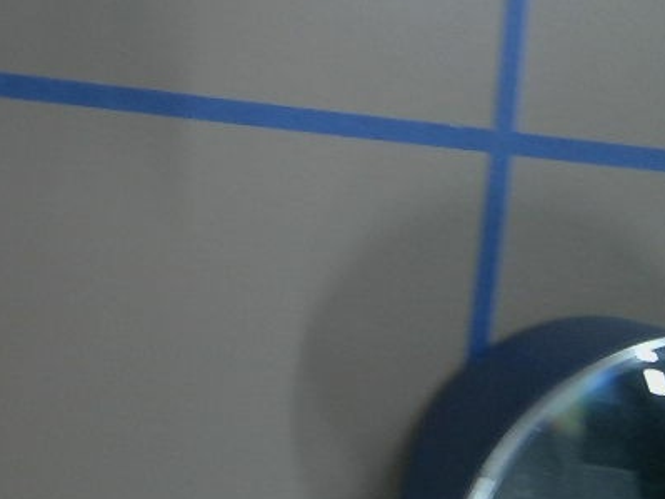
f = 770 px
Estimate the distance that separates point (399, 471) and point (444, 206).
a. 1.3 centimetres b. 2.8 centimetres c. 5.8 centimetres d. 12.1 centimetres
d
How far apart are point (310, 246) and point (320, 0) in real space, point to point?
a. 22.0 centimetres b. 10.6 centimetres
b
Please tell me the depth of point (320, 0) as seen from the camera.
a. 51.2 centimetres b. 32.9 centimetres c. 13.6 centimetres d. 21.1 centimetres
b
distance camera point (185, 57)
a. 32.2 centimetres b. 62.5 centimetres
a
